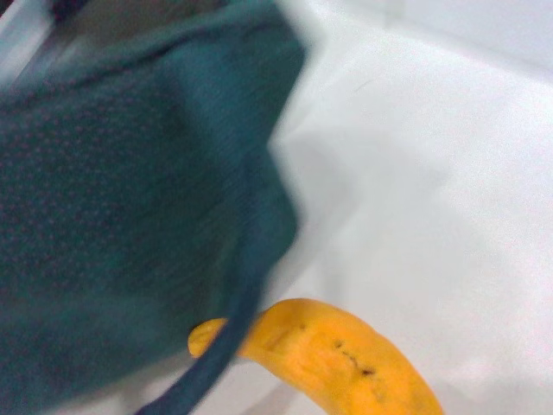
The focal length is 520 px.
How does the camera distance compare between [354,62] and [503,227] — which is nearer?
[503,227]

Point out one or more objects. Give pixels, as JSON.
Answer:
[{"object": "handle strap", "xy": [217, 354]}, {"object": "banana", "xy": [346, 364]}]

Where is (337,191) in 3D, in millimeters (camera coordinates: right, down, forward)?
(35, -11, 327)

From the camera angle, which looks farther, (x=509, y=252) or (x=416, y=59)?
(x=416, y=59)

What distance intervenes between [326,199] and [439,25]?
5.59 inches

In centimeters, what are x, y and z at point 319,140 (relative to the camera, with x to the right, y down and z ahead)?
(2.5, -4.7, 35.5)

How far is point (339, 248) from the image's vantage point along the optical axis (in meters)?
0.303

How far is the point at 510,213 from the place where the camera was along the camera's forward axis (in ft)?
0.953

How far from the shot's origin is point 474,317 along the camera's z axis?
0.266m

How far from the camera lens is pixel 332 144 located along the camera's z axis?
13.78 inches

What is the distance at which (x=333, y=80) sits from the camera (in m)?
0.382

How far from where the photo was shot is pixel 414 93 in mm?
353

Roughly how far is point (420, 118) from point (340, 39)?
4.22 inches

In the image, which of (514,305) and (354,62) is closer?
(514,305)

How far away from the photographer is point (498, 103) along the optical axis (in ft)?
1.080

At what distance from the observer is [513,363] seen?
250 millimetres

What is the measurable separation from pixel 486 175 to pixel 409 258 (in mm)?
70

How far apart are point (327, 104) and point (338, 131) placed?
0.028 metres
